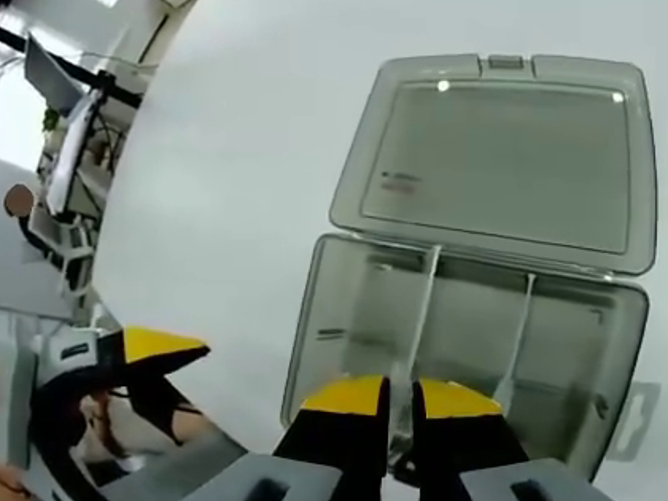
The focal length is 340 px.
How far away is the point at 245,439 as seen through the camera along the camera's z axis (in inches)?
10.10

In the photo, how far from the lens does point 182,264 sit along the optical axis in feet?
1.13

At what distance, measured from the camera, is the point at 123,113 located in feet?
5.95

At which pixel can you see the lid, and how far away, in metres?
(504, 158), 0.148 metres

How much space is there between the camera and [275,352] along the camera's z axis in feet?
0.81

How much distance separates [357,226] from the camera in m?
0.18

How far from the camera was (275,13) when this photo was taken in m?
0.35

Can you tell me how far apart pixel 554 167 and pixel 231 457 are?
332 millimetres

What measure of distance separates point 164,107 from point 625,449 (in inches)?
26.15

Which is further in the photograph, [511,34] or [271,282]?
[271,282]

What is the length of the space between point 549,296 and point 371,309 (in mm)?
105

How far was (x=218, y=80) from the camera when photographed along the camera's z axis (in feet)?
1.27

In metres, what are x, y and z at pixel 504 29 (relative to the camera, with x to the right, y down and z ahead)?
(0.115, -0.160, 0.180)

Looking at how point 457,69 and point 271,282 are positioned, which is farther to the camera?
point 271,282

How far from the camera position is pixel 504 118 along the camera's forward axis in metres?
0.15

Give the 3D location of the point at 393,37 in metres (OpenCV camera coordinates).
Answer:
(0.042, -0.176, 0.235)

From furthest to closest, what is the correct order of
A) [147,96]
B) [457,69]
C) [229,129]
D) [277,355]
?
[147,96] > [229,129] > [277,355] > [457,69]

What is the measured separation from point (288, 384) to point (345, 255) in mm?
80
